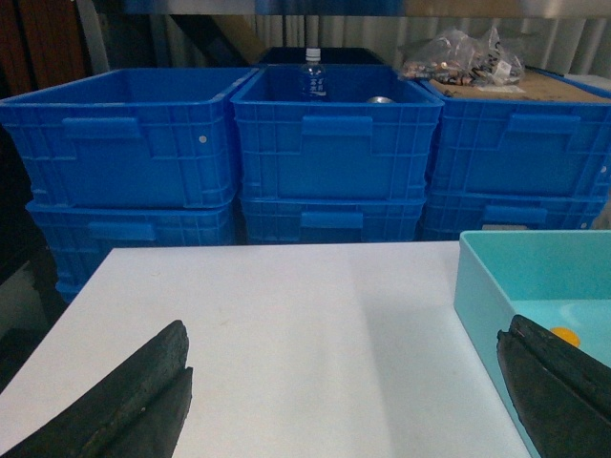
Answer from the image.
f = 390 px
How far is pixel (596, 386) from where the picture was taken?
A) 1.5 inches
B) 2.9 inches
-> B
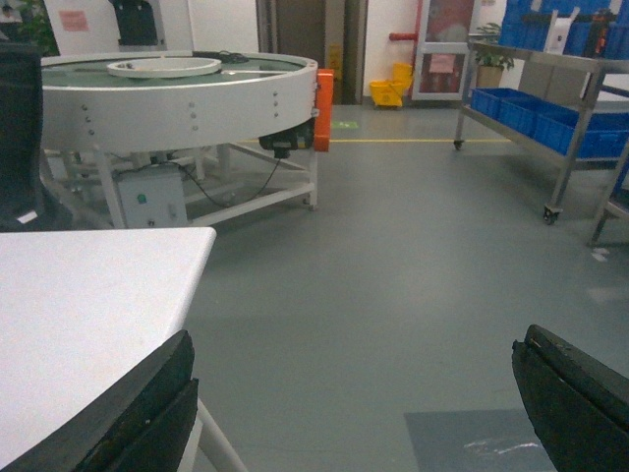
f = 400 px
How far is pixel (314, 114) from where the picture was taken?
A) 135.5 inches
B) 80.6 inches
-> B
